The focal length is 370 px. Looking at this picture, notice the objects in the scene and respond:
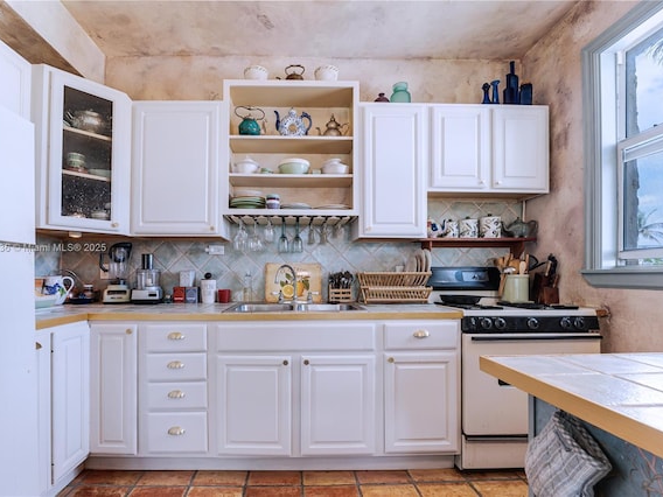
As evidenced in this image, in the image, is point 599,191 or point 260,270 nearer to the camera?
point 599,191

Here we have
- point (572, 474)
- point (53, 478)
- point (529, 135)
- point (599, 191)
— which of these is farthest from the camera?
point (529, 135)

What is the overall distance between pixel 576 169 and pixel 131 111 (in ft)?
8.93

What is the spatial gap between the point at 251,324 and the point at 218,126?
124 centimetres

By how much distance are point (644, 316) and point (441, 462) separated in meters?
1.26

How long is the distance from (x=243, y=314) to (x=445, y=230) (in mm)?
1471

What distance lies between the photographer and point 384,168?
7.67ft

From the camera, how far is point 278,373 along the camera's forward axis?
1.95 m

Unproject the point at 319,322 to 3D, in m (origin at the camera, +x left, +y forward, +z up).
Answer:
(0.07, 1.97, -0.39)

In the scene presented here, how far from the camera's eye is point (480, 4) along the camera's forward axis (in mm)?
2158

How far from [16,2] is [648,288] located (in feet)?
10.8

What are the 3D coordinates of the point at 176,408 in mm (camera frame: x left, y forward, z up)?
(804, 1934, -834)

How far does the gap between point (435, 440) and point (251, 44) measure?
8.86ft

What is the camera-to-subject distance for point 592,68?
6.87ft

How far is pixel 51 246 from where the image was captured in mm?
2414

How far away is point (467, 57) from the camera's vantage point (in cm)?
271

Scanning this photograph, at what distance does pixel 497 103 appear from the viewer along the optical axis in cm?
252

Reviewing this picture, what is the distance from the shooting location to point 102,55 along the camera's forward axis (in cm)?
261

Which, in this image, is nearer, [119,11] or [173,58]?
[119,11]

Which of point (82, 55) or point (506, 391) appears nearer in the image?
point (506, 391)

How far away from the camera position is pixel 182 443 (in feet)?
6.33

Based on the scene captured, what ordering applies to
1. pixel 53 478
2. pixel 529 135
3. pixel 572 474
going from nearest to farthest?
pixel 572 474 < pixel 53 478 < pixel 529 135

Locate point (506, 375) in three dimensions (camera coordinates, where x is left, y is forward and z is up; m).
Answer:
(-0.40, 0.86, -0.29)
